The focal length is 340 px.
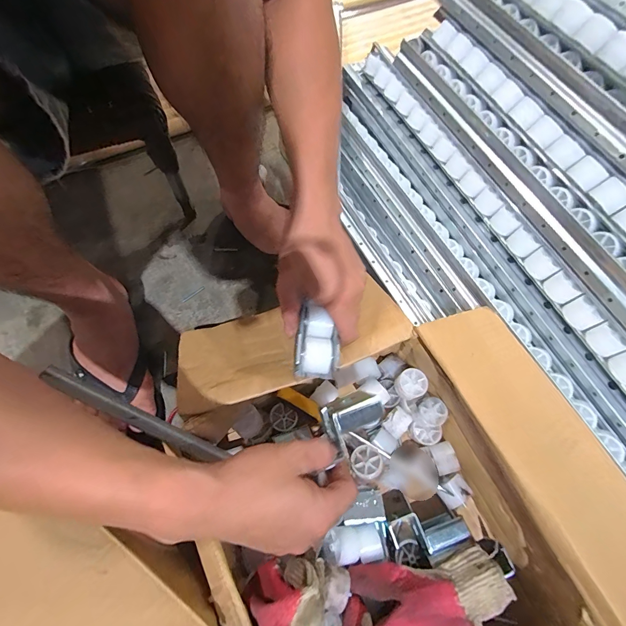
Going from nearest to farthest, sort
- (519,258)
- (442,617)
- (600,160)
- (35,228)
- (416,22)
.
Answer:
(35,228), (442,617), (600,160), (519,258), (416,22)

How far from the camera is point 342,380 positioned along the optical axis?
1.423 feet

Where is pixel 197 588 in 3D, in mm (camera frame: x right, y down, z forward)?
(-97, 232, 283)

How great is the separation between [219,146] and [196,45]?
0.120m

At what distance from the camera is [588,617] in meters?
0.278

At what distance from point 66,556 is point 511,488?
1.300 ft

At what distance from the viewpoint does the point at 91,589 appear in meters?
0.260

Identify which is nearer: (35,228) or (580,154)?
(35,228)

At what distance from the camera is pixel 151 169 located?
623 millimetres

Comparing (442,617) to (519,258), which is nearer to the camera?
(442,617)

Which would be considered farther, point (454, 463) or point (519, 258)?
point (519, 258)

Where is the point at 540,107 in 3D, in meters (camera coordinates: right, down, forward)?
(0.273, -0.247, 0.404)

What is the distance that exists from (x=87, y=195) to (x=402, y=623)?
724mm

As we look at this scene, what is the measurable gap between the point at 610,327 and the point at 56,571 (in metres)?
0.566

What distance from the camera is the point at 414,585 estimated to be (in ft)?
1.056

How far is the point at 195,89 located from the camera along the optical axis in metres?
0.285

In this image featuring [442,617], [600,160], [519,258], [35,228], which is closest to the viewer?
[35,228]

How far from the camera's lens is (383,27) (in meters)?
0.858

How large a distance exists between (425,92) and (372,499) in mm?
565

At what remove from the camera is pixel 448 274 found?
0.468m

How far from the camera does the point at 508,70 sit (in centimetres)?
42.2

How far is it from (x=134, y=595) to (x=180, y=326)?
316 mm

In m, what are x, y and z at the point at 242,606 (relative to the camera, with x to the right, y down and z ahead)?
(-0.058, 0.240, 0.275)
